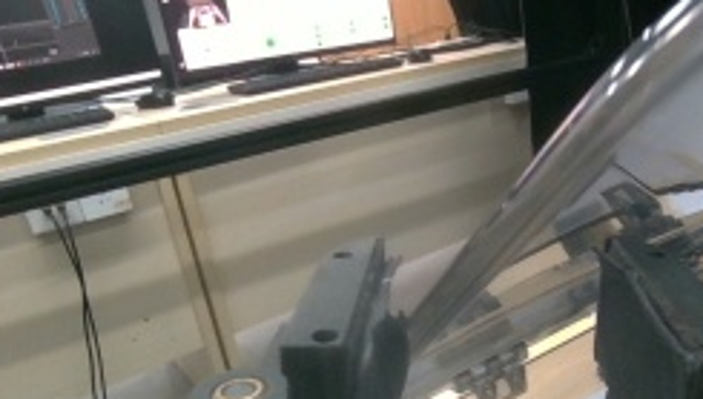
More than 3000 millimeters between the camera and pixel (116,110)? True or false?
False.

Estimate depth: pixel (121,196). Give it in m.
Roughly 1.238 meters from the viewpoint.

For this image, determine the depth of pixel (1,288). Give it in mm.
It's roughly 1179 millimeters from the lens.

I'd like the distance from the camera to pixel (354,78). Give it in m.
I'd say 1.472 meters.

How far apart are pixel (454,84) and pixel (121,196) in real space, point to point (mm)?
It comes to 659 millimeters.

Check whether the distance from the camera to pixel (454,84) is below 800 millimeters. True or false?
False.

